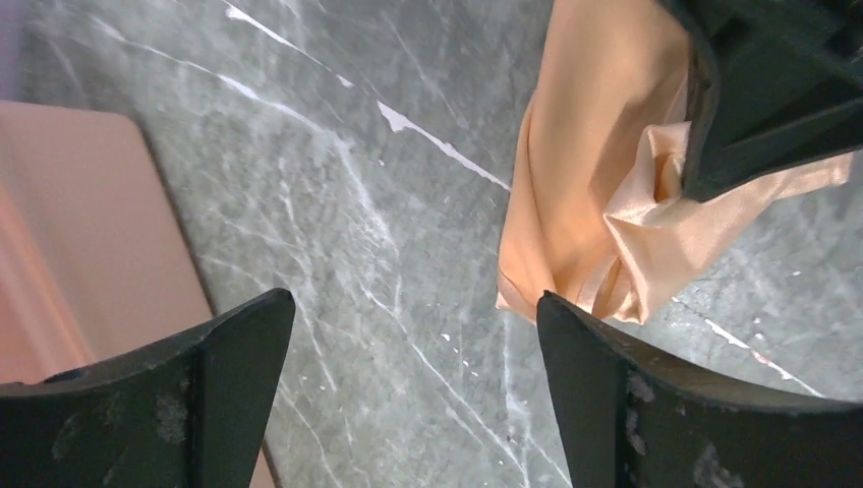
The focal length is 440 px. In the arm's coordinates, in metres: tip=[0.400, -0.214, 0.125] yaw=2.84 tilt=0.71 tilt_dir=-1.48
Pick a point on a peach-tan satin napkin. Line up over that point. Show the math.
Peach-tan satin napkin: at (610, 241)
Going straight down, the gripper lands at: (482, 232)
Offset right in the image ≈ 0.068 m
Offset up in the image ≈ 0.002 m
Image right, in the arm's axes = (cos(yaw), sin(yaw)) = (cos(2.84), sin(2.84)) = (-0.955, 0.297)
Image up, in the arm's axes = (-sin(yaw), cos(yaw)) = (-0.297, -0.955)
Move = offset right × image right + offset up × image up = 0.068 × (-0.955, 0.297) + 0.002 × (-0.297, -0.955) = (-0.066, 0.018) m
New position = tip + move = (0.400, -0.214) + (-0.066, 0.018) = (0.334, -0.196) m
Distance to move = √((-0.066)² + 0.018²) = 0.068 m
Lined up to begin with (within 0.02 m)? 0.068 ≥ 0.02, so no
